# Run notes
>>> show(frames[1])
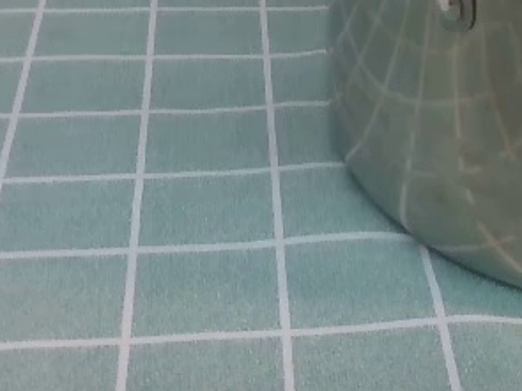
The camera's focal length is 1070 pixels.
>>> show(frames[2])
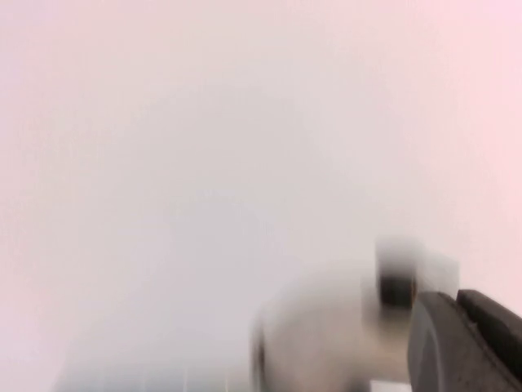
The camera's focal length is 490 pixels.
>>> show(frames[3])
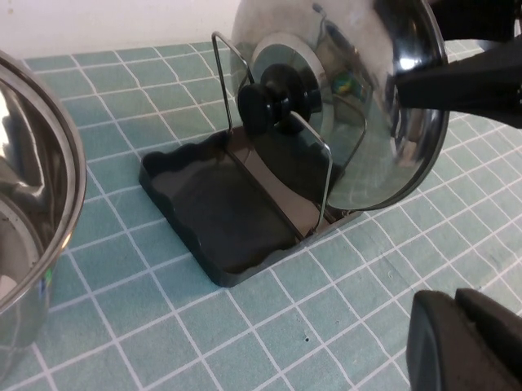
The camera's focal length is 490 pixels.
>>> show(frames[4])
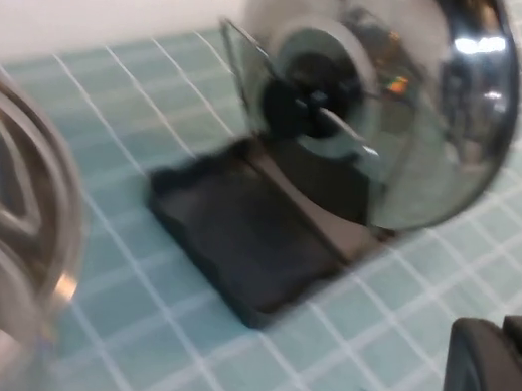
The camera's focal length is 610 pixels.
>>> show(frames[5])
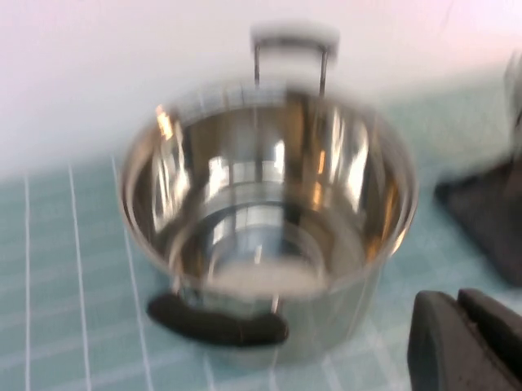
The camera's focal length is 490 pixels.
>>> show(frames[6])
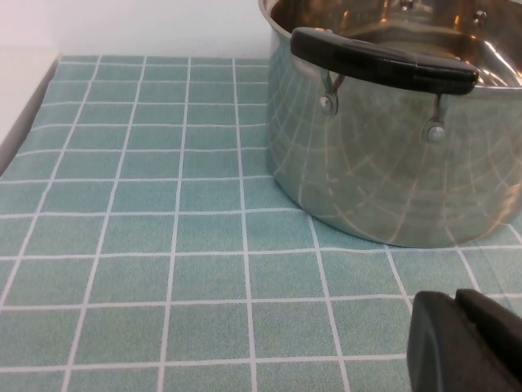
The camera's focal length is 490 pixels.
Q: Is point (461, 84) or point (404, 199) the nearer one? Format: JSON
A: {"estimate": "point (461, 84)"}
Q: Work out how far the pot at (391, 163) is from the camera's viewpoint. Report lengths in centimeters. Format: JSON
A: {"estimate_cm": 29.8}
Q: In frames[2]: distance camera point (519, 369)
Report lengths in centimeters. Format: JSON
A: {"estimate_cm": 8.5}
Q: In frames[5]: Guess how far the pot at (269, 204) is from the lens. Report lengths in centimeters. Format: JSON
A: {"estimate_cm": 54.9}
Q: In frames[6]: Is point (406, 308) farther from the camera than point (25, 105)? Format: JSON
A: {"estimate": false}
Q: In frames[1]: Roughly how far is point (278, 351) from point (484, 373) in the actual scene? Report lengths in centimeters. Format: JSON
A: {"estimate_cm": 6.3}
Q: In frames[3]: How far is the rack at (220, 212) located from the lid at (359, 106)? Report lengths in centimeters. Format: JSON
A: {"estimate_cm": 18.7}
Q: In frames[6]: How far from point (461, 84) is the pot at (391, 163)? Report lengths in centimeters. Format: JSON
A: {"estimate_cm": 9.4}
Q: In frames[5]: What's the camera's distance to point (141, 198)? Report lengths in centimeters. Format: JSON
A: {"estimate_cm": 41.7}
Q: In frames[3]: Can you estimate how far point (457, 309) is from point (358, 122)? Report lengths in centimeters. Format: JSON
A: {"estimate_cm": 25.6}
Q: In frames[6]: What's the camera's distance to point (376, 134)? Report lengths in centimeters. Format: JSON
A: {"estimate_cm": 28.8}
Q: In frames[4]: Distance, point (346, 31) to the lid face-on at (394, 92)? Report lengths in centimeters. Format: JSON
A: {"estimate_cm": 4.8}
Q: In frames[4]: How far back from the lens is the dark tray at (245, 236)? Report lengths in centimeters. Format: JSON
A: {"estimate_cm": 47.4}
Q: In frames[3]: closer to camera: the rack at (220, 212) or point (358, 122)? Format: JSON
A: {"estimate": "point (358, 122)"}
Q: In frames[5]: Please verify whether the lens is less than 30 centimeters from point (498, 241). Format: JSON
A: {"estimate": false}
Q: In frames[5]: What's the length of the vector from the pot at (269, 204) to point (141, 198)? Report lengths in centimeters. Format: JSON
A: {"estimate_cm": 17.3}
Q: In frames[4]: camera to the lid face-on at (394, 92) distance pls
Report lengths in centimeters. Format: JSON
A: {"estimate_cm": 36.1}
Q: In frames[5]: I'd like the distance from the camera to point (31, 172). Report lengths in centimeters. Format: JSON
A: {"estimate_cm": 60.3}
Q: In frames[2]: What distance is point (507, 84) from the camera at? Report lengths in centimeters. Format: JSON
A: {"estimate_cm": 49.7}
